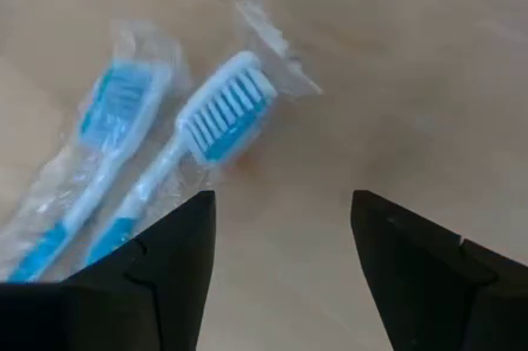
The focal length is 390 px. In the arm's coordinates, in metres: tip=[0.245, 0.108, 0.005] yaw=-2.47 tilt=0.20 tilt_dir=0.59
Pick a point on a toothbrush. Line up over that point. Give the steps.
Toothbrush: at (218, 120)
Spot straight below the gripper: (287, 186)
Error right in the image ≈ -0.019 m
Error up in the image ≈ 0.023 m
Image right, in the arm's axes = (cos(yaw), sin(yaw)) = (cos(-2.47), sin(-2.47)) = (-0.783, -0.622)
Image up, in the arm's axes = (-sin(yaw), cos(yaw)) = (0.622, -0.783)
Move = error right · image right + error up · image up = -0.019 · (-0.783, -0.622) + 0.023 · (0.622, -0.783) = (0.029, -0.006) m
New position = tip + move = (0.245, 0.108) + (0.029, -0.006) = (0.274, 0.102) m
Length of the move = √(0.029² + (-0.006)²) = 0.030 m
Lined up already (within 0.02 m)? 0.030 ≥ 0.02, so no
